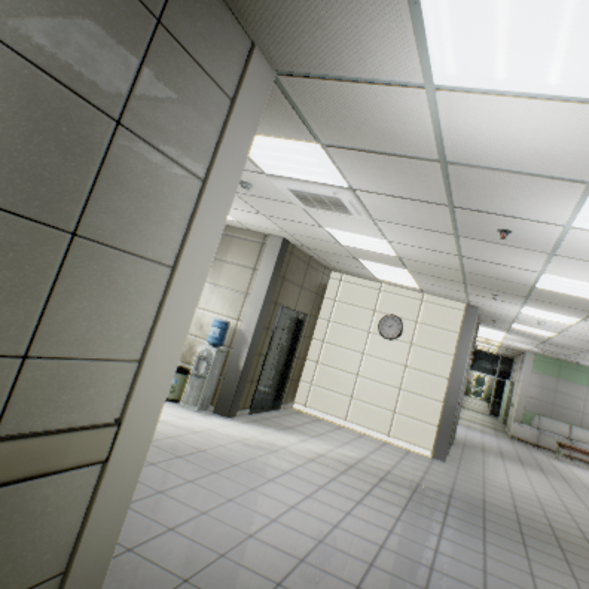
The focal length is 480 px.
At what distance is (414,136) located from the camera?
3.09 metres

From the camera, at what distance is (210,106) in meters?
2.43

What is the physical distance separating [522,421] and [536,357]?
243 cm

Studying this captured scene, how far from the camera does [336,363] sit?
36.9 feet

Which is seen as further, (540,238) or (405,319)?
(405,319)

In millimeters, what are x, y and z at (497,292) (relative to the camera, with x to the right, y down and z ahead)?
(3467, -60, 7878)

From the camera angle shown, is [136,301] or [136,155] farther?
[136,301]

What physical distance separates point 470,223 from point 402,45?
2.81 metres

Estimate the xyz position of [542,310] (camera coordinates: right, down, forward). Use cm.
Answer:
(447, 26, 831)

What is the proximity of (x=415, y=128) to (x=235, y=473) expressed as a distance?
4.59m

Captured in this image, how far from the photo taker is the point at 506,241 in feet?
15.9

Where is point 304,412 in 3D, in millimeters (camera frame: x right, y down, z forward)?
(271, 2593, 11165)

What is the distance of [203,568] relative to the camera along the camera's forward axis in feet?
12.4

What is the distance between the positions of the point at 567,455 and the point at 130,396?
61.8 feet

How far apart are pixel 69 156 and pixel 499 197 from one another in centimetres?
316

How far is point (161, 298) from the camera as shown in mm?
2515

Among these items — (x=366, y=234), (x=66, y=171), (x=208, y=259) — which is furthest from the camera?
(x=366, y=234)

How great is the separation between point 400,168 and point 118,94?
2.44 meters

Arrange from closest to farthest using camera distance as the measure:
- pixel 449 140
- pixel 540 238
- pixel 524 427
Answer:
pixel 449 140
pixel 540 238
pixel 524 427

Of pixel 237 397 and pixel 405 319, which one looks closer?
pixel 237 397

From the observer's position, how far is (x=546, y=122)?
243 cm

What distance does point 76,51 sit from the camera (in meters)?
1.70

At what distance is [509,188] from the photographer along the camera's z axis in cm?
346
